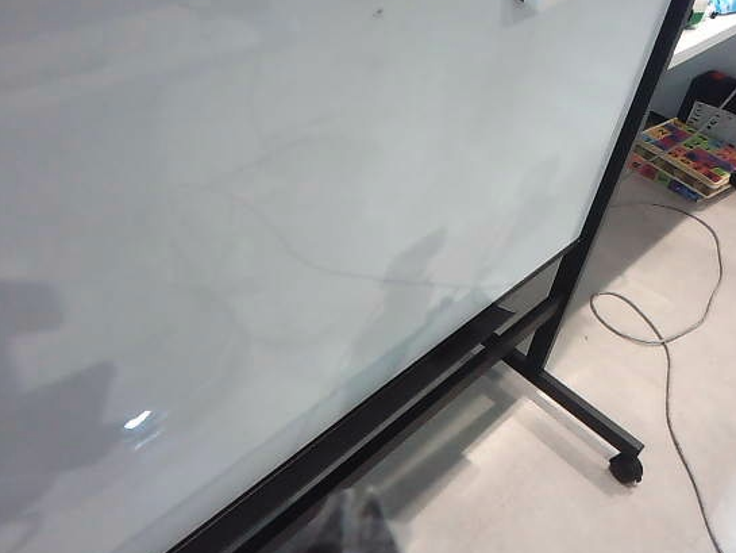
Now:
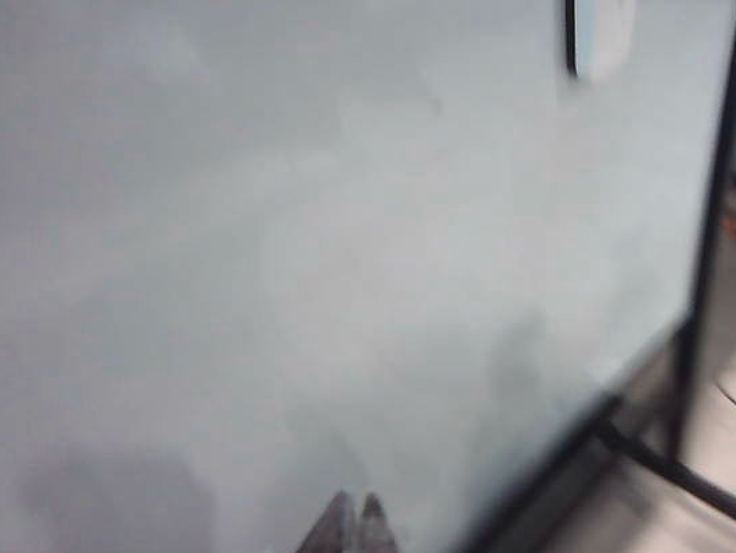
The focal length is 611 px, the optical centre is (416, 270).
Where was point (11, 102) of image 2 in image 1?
out of view
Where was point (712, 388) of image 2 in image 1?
[585, 307]
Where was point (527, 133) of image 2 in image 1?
[464, 47]
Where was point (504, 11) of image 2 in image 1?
out of view
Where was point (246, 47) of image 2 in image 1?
out of view
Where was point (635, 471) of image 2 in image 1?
[503, 370]
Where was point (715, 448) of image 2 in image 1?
[574, 357]
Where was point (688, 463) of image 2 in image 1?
[550, 368]
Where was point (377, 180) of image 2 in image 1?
[306, 74]
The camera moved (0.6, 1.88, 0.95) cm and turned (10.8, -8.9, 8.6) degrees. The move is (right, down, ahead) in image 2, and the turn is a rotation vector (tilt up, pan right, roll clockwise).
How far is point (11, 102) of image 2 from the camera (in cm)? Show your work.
In image 1: out of view, so can't triangulate
Estimated depth ≈ 26.4 cm
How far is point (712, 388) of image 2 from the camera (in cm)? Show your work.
In image 1: (585, 307)
Lens distortion: small
Corrected for the turn = (585, 307) rotated by (-10.8, 8.9, -8.6) degrees = (712, 395)
Disparity in y = 395 - 388 = 7 px, too small to triangulate
Estimated depth ≈ 158.5 cm
